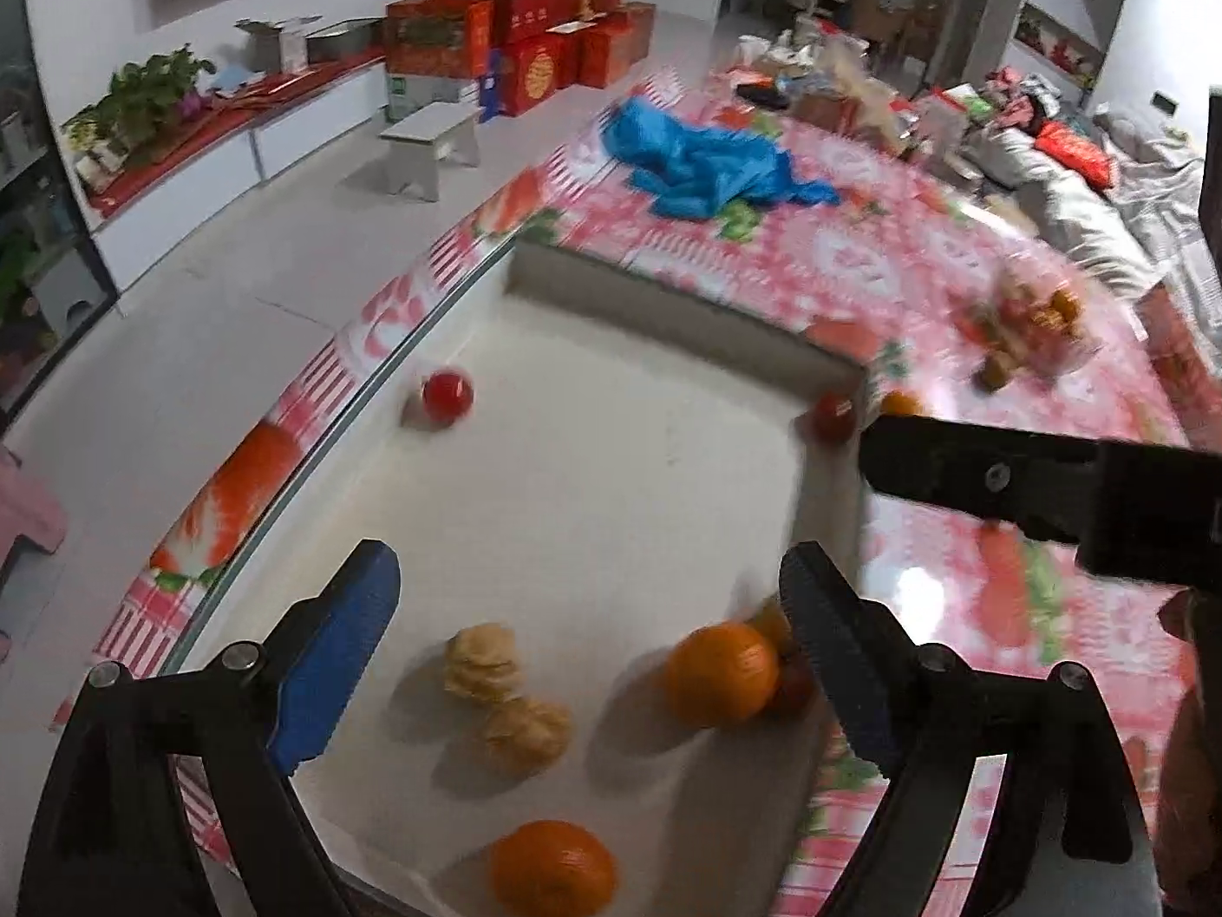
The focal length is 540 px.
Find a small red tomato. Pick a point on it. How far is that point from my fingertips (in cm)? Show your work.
Where the fingertips would meet: at (586, 539), depth ≈ 13.1 cm
Small red tomato: at (445, 388), depth ≈ 23.3 cm
Forward = object depth - fingertip depth = 23.3 - 13.1 = 10.2 cm
Right of the fingertips ≈ -6.3 cm
Down from the fingertips ≈ -4.0 cm
Total distance = √(forward² + right² + down²) = √(10.2² + (-6.3)² + (-4.0)²) = 12.6 cm
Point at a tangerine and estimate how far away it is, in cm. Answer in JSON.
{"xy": [724, 670], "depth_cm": 15.2}
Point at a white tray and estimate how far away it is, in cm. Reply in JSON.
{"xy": [624, 489], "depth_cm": 22.9}
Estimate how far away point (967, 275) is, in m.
0.409
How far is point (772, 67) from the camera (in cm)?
95.9
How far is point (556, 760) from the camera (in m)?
0.156
